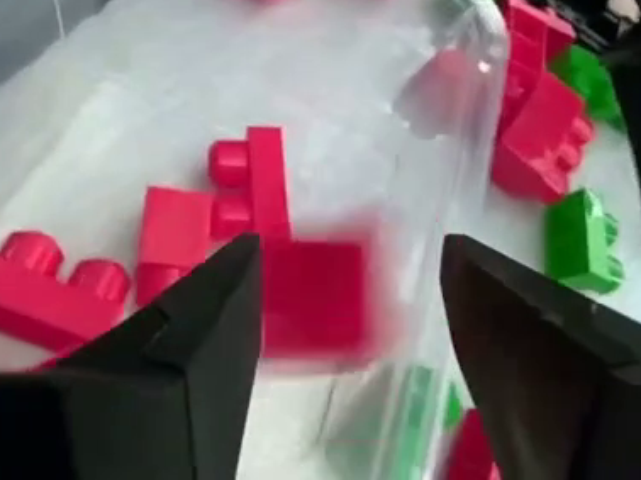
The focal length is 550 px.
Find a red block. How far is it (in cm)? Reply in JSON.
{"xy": [53, 312], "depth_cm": 21.7}
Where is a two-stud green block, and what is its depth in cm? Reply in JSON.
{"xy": [577, 65], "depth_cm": 43.3}
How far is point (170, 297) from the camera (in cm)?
7.7
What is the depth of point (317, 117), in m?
0.354
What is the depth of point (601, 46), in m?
0.454
